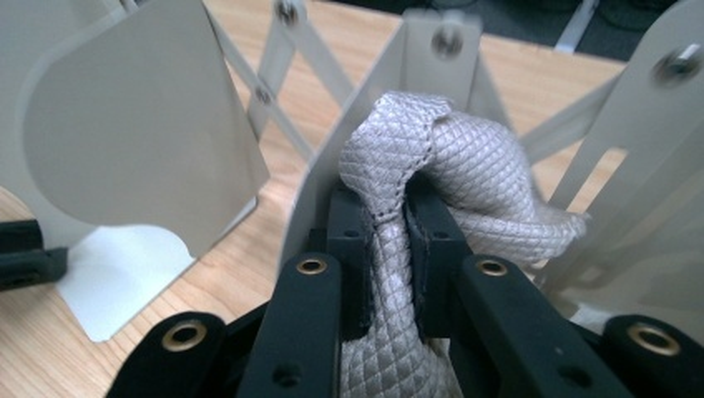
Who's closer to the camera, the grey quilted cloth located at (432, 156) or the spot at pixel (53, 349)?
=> the grey quilted cloth located at (432, 156)
